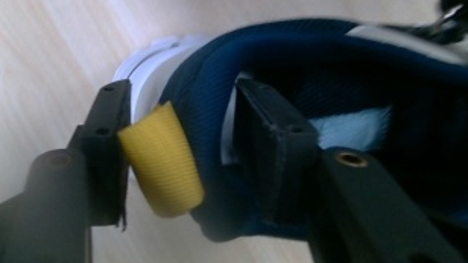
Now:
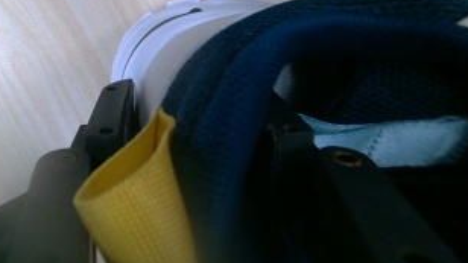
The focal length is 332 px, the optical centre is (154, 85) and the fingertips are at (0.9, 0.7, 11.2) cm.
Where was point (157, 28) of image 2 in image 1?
[144, 61]
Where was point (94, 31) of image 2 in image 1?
[91, 69]
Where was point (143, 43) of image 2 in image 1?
[134, 73]
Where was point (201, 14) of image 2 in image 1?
[178, 48]
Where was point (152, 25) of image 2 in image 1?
[140, 59]
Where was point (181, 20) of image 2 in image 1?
[163, 53]
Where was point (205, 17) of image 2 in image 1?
[182, 49]
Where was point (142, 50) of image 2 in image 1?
[134, 78]
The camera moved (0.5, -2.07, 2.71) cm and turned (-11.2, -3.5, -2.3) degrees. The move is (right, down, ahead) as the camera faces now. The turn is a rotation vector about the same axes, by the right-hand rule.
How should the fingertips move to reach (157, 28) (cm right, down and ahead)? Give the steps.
In image 1: (144, 61)
Lens distortion: small
With the camera's turn undone = (144, 61) rotated by (11.2, 3.5, 2.3) degrees = (167, -6)
Parallax in y = -6 - 28 = -34 px
Pixels from centre = -6 - 85 = -91 px
Depth = (focal length * move down - pixels from centre * move ahead) / parallax = (332 * (-2.07) - (-91) * 2.71) / (-34) = (-687.24 - (-246.61)) / (-34) = -440.63 / (-34) = 13.0 cm
Right of the camera = (x - centre x) * depth / focal length = (157 - 154) * 13.0 / 332 = 0.1 cm
Down from the camera = (y - centre y) * depth / focal length = (28 - 85) * 13.0 / 332 = -2.2 cm
Offset = (right, down, depth) - fingertips = (0.1, -2.2, 13.0) - (0.9, 0.7, 11.2) = (-0.8, -2.9, 1.8) cm
Is that point where the fingertips would close? no
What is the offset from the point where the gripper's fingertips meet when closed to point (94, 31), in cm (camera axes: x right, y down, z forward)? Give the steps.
In image 1: (91, 69)
Lens distortion: small
With the camera's turn undone = (91, 69) rotated by (11.2, 3.5, 2.3) degrees = (112, 1)
Parallax in y = 1 - 31 = -30 px
Pixels from centre = 1 - 85 = -84 px
Depth = (focal length * move down - pixels from centre * move ahead) / parallax = (332 * (-2.07) - (-84) * 2.71) / (-30) = (-687.24 - (-227.64)) / (-30) = -459.6 / (-30) = 15.3 cm
Right of the camera = (x - centre x) * depth / focal length = (94 - 154) * 15.3 / 332 = -2.8 cm
Down from the camera = (y - centre y) * depth / focal length = (31 - 85) * 15.3 / 332 = -2.5 cm
Offset = (right, down, depth) - fingertips = (-2.8, -2.5, 15.3) - (0.9, 0.7, 11.2) = (-3.7, -3.2, 4.1) cm
Is that point where the fingertips would close? no
